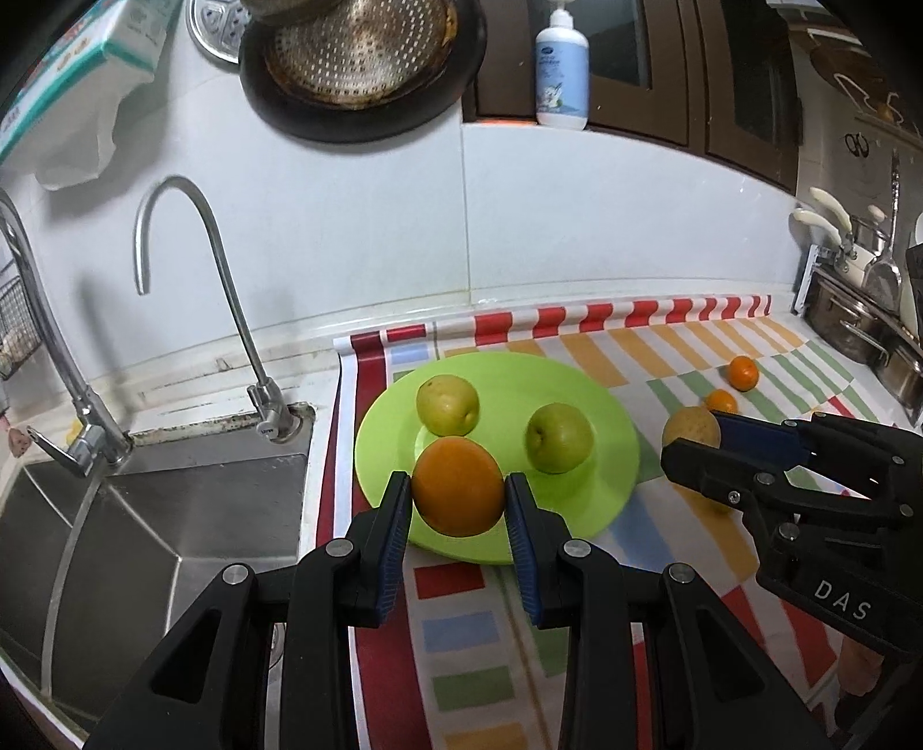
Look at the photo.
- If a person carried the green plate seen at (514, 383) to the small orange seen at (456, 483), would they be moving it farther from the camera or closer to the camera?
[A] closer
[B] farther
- A
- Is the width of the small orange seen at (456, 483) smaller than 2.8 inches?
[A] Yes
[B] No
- A
